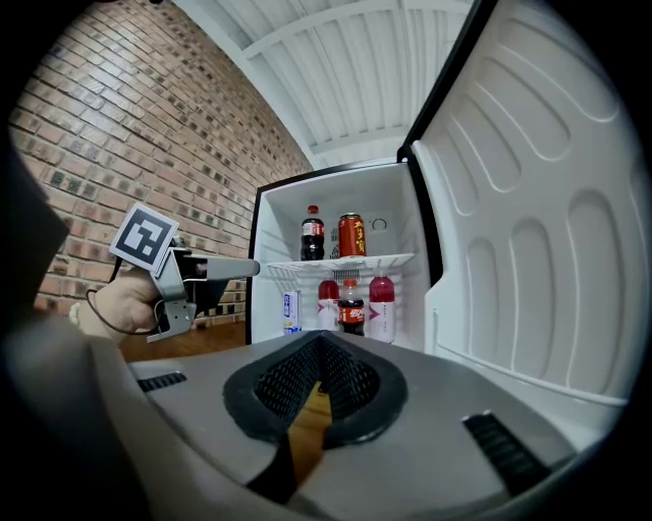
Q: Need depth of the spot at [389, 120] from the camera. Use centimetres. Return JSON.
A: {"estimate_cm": 134.4}
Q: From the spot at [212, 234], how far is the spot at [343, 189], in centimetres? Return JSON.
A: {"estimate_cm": 62.9}
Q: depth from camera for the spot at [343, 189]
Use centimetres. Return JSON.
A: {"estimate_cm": 37.7}
